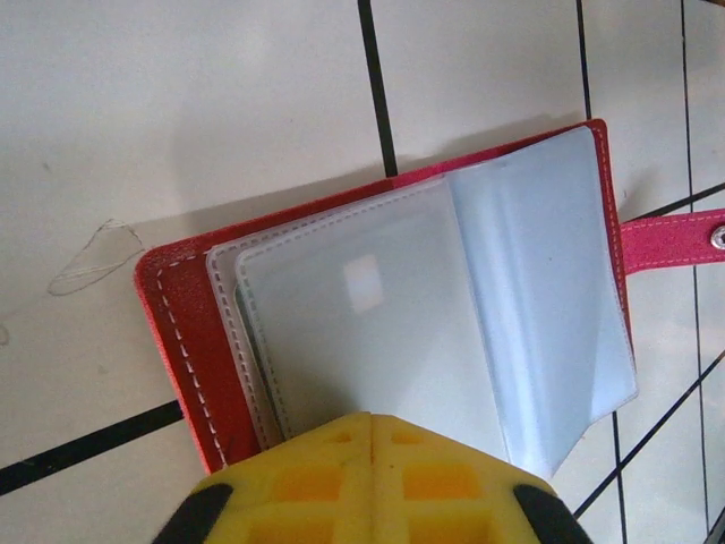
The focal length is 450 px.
I'd like the distance from the camera to point (x=443, y=73). In cm, please. Digits only.
11.7

Not the pixel distance, the real one: how far is point (x=666, y=70) from point (x=572, y=69) in cm? Digits only.
8.6

Range to point (x=221, y=27) in cm? Digits only.
8.2

